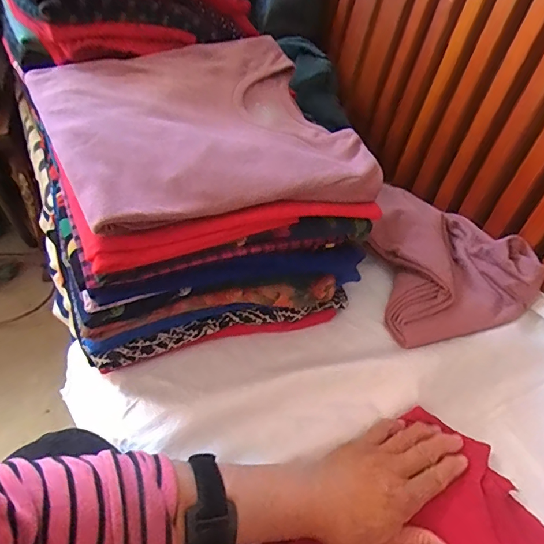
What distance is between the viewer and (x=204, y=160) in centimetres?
41.5

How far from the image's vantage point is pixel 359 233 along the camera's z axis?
0.486 meters

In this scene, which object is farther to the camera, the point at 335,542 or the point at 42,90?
the point at 42,90

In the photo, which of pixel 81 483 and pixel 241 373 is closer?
pixel 81 483

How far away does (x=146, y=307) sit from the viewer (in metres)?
0.430

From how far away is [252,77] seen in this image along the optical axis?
0.572 meters

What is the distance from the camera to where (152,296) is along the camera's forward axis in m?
0.422

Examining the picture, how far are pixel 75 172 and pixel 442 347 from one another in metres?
0.410

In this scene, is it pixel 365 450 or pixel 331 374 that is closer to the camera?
pixel 365 450

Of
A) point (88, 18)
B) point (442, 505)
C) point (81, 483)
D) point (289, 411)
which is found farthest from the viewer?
point (88, 18)

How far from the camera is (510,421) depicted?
46.7cm

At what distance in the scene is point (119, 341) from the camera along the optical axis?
452mm

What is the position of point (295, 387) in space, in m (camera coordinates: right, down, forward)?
(0.025, 0.119, 0.463)

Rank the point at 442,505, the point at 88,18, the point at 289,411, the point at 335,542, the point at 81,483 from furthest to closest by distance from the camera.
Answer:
the point at 88,18
the point at 289,411
the point at 442,505
the point at 335,542
the point at 81,483

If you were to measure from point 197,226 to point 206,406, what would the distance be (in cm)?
17.8

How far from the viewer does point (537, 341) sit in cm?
52.0

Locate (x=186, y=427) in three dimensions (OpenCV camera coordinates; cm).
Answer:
(-8.0, 14.7, 42.6)

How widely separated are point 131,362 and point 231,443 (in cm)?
13.2

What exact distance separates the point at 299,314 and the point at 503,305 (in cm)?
24.3

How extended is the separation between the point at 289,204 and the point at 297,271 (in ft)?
0.281

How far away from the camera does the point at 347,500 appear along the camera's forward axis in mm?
351

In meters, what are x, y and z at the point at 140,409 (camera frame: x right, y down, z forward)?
(-0.129, 0.134, 0.440)

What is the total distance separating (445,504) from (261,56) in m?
0.545
